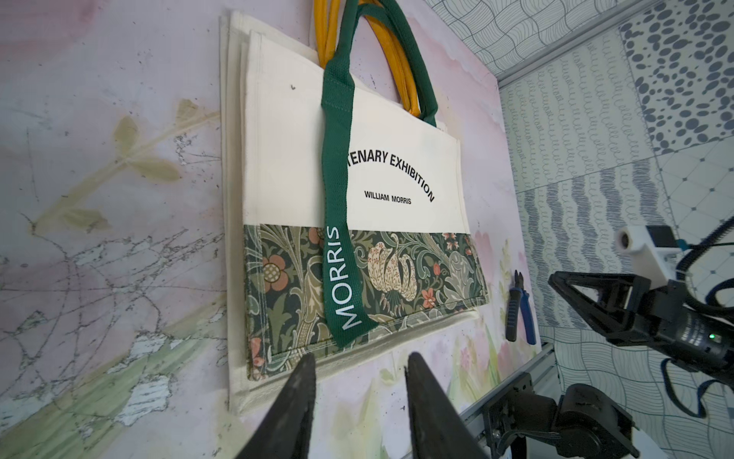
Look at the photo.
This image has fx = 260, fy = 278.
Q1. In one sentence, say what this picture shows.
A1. A cream tote bag with a floral panel and green straps lies on a pastel flower-patterned tabletop, with black gripper fingers at the bottom edge.

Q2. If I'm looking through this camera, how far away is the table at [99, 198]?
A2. 16.5 cm.

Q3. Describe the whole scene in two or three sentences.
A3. A cream William Morris exhibition tote with green straps lies flat on a floral tabletop, with another cream layer beneath it and yellow straps showing at the top. A small hand tool rests near the table's right edge, and a black robotic gripper with cables reaches in from the right. Beyond the table is a surface with several patterned grey and white panels.

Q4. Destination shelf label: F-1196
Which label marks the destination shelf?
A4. F-1196

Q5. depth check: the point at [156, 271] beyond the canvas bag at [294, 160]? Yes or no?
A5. No.

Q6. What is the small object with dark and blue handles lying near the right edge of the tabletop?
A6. It is a pair of pliers or a similar hand tool.

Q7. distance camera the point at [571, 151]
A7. 68.0 cm.

